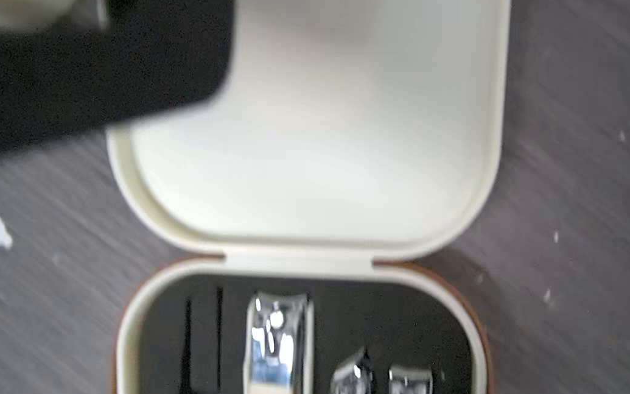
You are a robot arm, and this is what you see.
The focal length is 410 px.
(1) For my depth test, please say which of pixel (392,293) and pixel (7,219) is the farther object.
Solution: pixel (7,219)
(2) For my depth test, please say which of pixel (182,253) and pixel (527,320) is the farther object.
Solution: pixel (182,253)
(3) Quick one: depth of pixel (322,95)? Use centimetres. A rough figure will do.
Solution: around 13cm
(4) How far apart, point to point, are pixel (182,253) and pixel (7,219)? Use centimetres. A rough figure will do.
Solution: around 6cm
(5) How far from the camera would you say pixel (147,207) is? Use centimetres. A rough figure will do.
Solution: around 13cm
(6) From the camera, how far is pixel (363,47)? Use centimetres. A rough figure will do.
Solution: around 13cm
